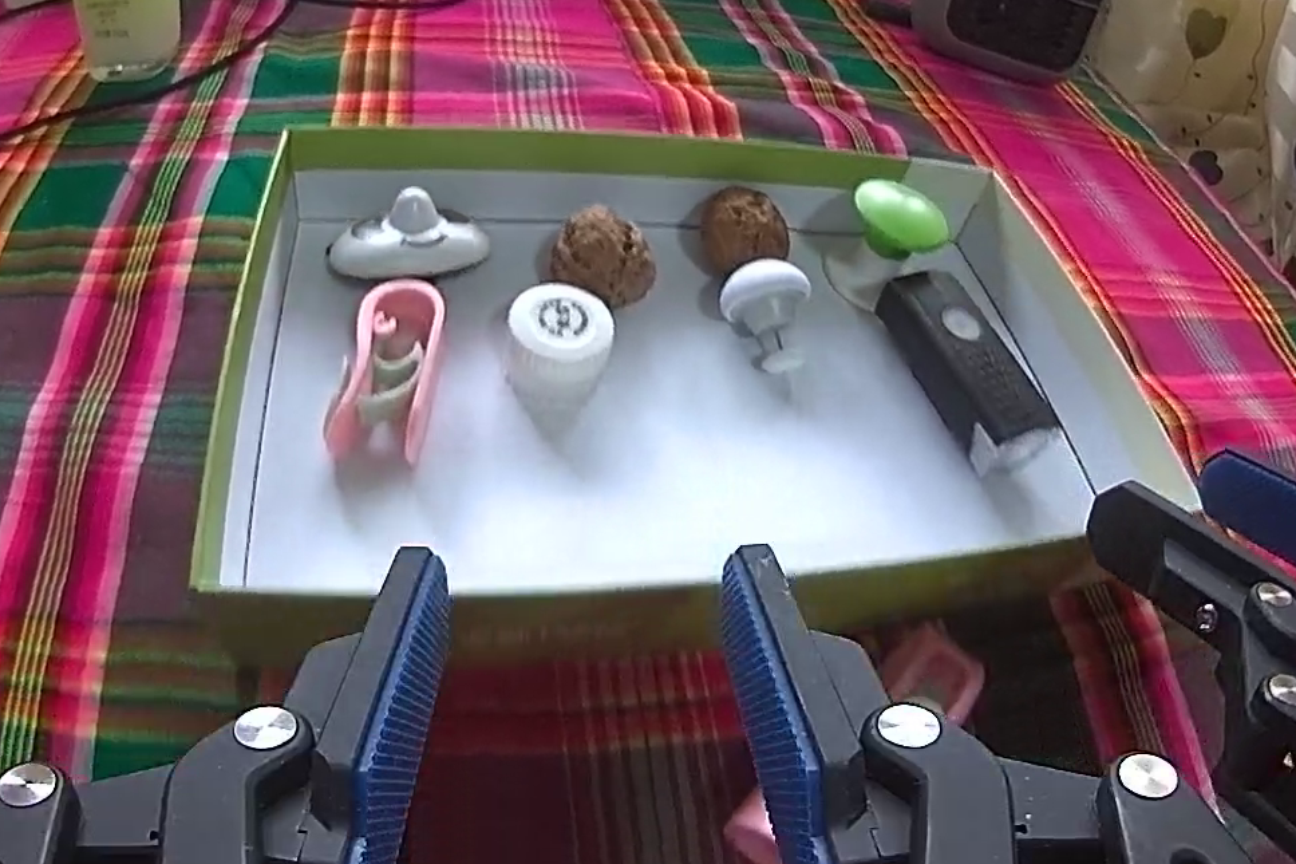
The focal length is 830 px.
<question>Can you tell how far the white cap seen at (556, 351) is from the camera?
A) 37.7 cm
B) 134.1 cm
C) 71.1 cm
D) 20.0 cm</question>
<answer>D</answer>
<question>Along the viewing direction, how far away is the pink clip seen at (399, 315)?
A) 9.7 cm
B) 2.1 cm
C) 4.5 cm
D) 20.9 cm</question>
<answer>D</answer>
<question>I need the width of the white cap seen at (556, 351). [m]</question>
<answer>0.025 m</answer>
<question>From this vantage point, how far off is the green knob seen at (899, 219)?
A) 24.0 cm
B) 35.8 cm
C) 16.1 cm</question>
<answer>A</answer>
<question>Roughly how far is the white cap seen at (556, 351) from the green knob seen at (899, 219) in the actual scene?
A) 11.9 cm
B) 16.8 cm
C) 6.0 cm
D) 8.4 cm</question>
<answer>A</answer>
